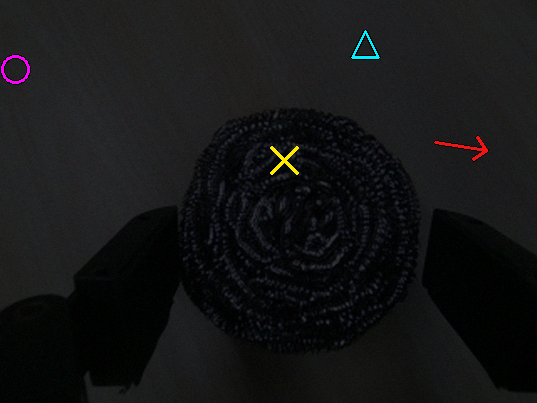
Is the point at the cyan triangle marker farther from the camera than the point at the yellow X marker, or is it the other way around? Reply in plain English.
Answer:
For the point at the cyan triangle marker versus the point at the yellow X marker, the deeper object is the point at the cyan triangle marker.
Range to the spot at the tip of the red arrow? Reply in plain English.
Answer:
The camera sees the spot at the tip of the red arrow at a depth of 11.7 centimetres.
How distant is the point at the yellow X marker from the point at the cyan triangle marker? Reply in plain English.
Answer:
The vector from the point at the cyan triangle marker to the point at the yellow X marker has a length of 6.5 centimetres.
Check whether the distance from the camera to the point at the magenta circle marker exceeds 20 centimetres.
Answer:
no
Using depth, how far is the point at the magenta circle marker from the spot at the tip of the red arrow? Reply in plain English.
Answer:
From the point at the magenta circle marker to the spot at the tip of the red arrow it is 15.8 centimetres.
